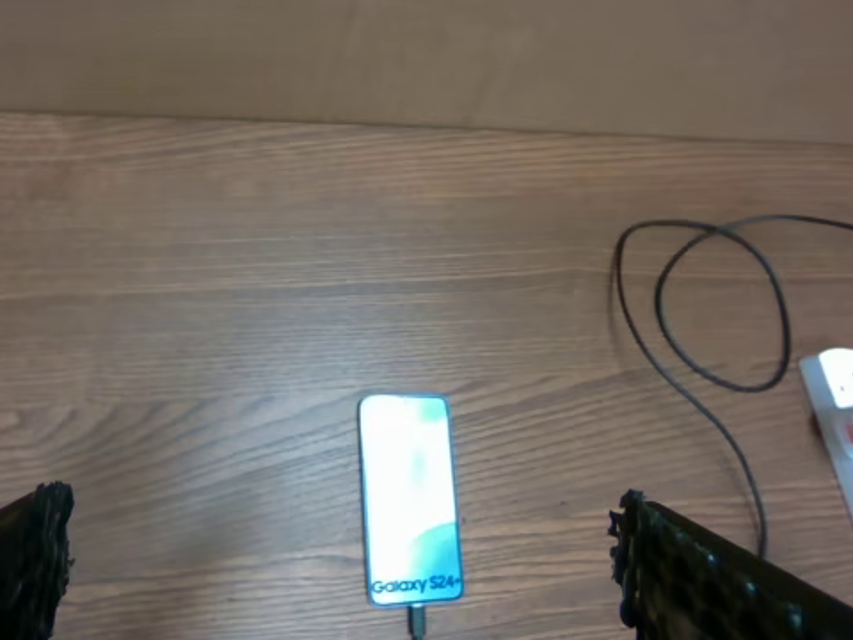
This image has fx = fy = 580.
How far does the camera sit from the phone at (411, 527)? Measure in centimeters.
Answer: 45.0 cm
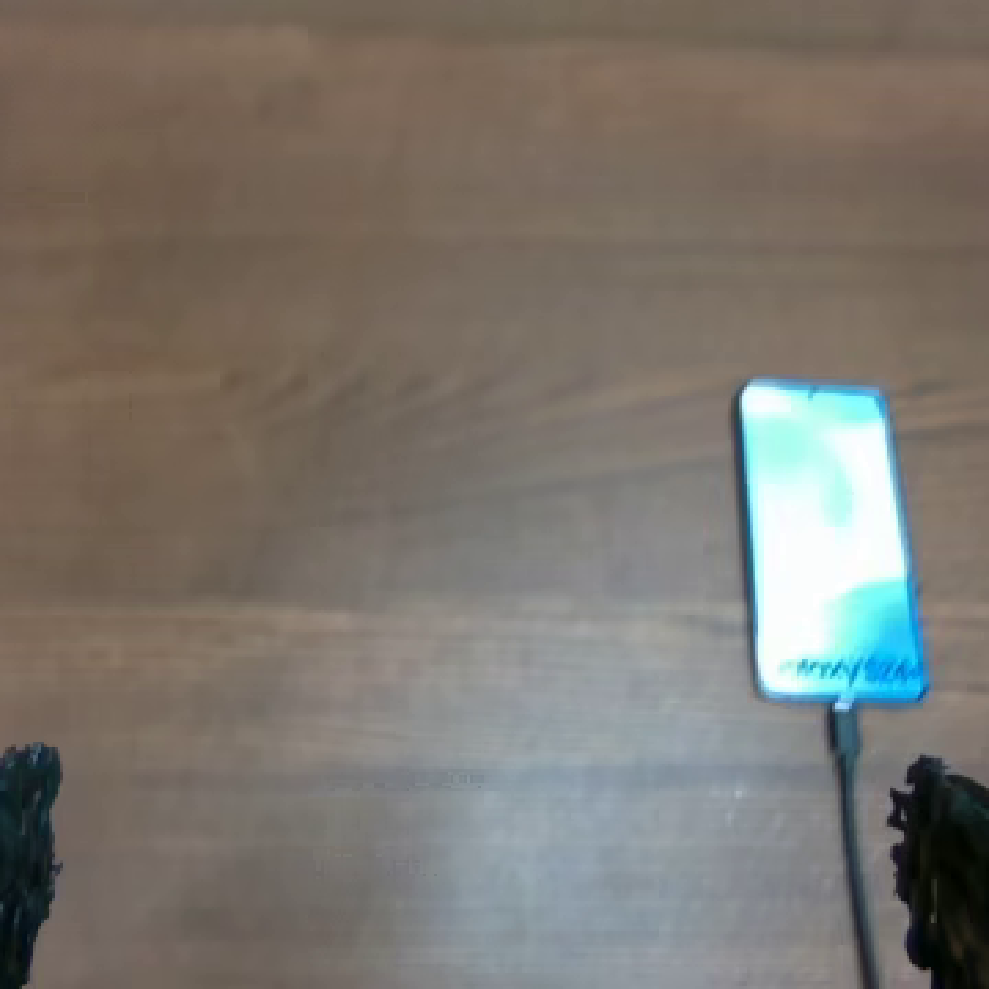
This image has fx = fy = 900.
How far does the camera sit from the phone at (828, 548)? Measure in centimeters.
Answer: 41.6 cm
